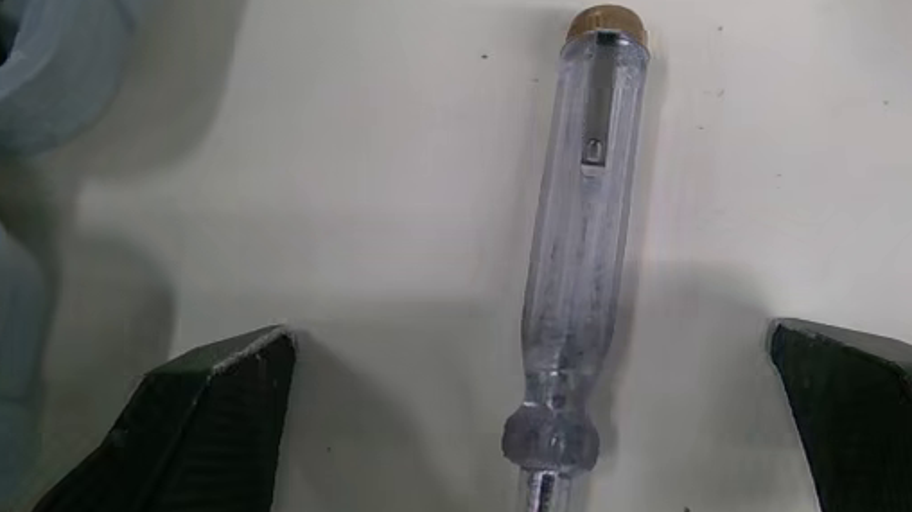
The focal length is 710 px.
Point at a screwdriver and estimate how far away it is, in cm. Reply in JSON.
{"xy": [550, 441], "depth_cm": 9.0}
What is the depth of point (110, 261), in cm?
10.6
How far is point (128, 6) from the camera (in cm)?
10.9
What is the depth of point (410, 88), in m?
0.114
